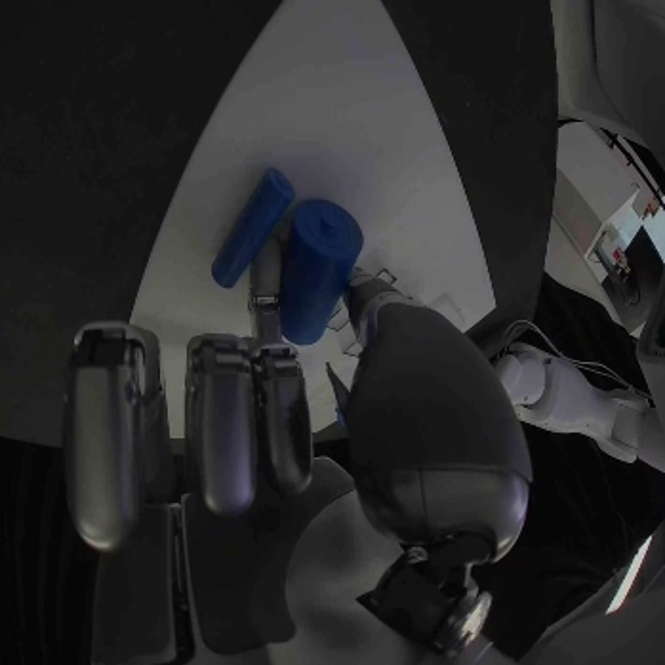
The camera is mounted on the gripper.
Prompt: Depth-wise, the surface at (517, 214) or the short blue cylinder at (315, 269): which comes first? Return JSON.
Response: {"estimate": "short blue cylinder at (315, 269)"}

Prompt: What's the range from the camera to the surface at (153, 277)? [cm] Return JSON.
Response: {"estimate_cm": 11.2}

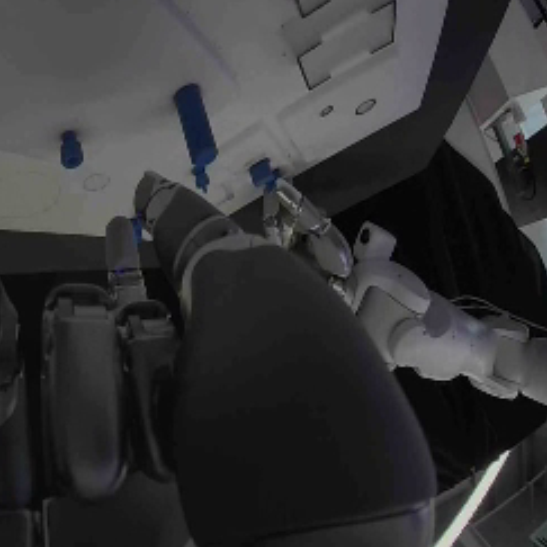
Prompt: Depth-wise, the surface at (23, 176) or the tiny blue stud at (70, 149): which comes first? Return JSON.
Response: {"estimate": "tiny blue stud at (70, 149)"}

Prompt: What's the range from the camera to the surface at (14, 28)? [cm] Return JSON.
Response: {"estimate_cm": 7.0}

